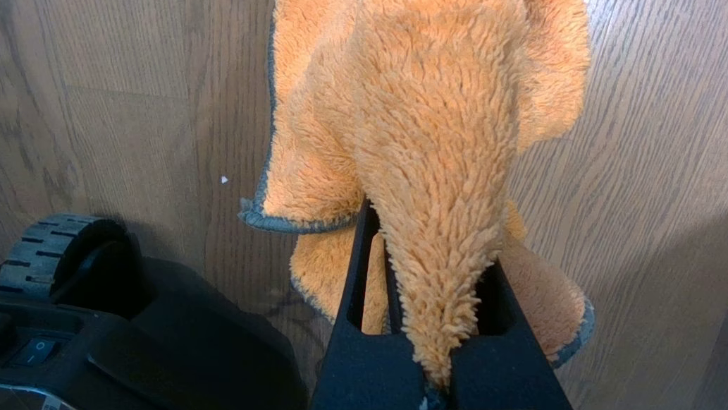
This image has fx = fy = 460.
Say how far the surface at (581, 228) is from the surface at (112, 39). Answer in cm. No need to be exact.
46
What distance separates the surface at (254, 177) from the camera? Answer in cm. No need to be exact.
44
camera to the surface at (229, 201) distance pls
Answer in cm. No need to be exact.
46
